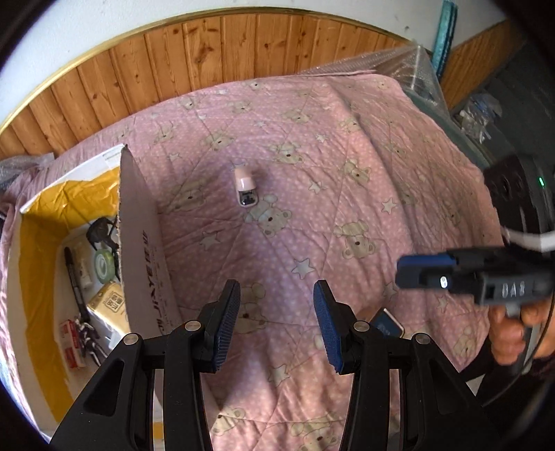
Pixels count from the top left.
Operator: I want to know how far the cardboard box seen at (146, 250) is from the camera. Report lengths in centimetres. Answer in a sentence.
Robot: The cardboard box seen at (146, 250) lies at roughly 18.6cm from the camera.
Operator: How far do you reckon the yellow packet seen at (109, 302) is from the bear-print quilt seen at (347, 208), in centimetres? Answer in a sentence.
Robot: Going straight from the yellow packet seen at (109, 302) to the bear-print quilt seen at (347, 208) covers 34.5cm.
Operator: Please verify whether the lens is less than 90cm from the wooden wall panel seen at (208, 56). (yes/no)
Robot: Yes
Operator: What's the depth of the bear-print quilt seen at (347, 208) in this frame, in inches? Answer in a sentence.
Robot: From where the picture was taken, the bear-print quilt seen at (347, 208) is about 12.1in away.
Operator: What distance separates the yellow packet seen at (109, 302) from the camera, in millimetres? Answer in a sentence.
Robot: From where the picture was taken, the yellow packet seen at (109, 302) is about 184mm away.
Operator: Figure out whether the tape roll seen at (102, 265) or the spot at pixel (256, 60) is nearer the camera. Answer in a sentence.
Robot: From the camera's viewpoint, the closer of the spot at pixel (256, 60) and the tape roll seen at (102, 265) is the tape roll seen at (102, 265).
